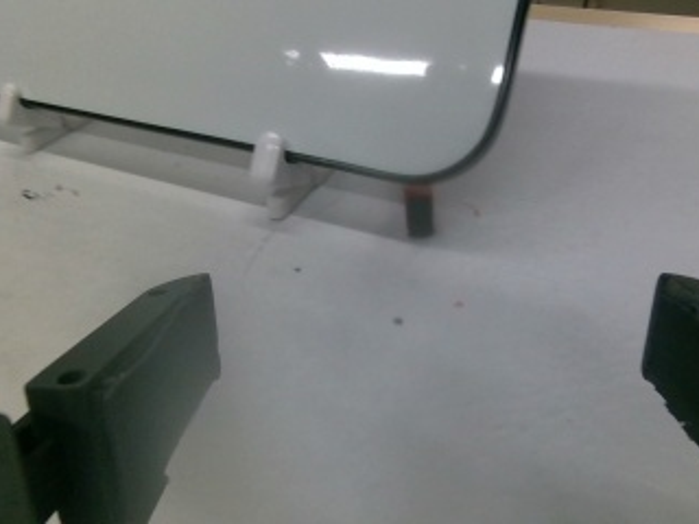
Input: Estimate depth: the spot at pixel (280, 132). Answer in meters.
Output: 0.195
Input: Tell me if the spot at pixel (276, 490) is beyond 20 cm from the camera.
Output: no
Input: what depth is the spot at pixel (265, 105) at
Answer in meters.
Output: 0.197
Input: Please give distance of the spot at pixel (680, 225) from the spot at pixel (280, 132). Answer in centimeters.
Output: 16.5
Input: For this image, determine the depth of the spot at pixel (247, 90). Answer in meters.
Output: 0.201
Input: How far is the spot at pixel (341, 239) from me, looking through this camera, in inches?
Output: 7.7
